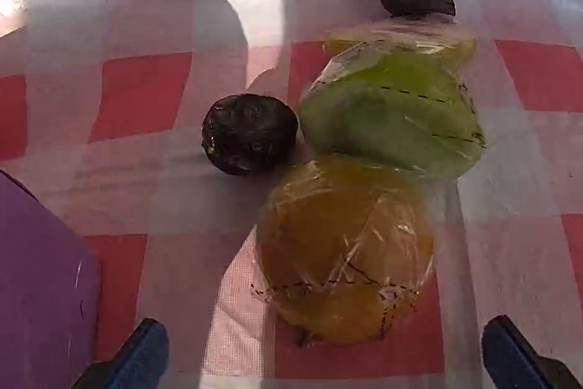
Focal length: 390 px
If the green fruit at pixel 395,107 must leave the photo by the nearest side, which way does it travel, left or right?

right

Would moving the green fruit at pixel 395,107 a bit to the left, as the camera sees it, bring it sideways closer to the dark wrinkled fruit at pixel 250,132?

yes

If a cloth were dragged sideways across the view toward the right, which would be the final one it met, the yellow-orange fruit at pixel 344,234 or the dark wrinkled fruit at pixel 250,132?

the yellow-orange fruit

